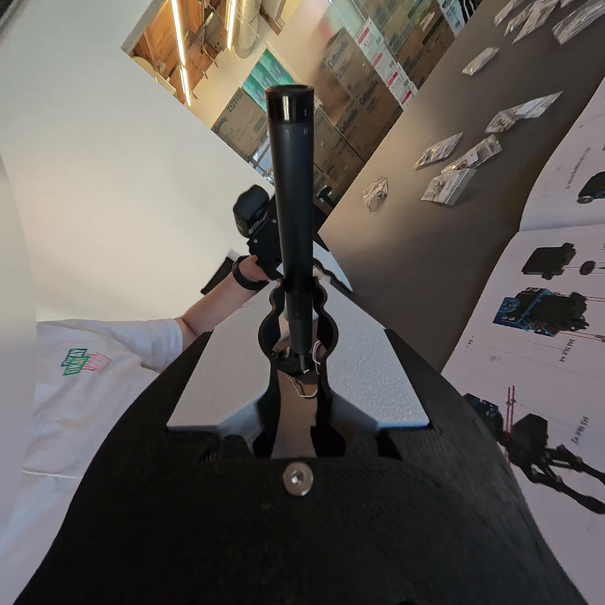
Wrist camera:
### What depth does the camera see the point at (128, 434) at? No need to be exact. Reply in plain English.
Somewhere near 0.06 m.

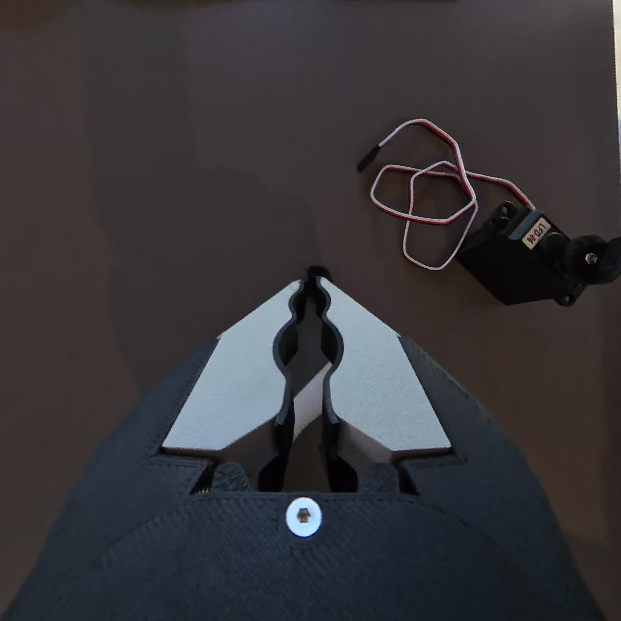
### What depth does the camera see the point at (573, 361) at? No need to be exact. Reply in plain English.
Somewhere near 0.17 m.

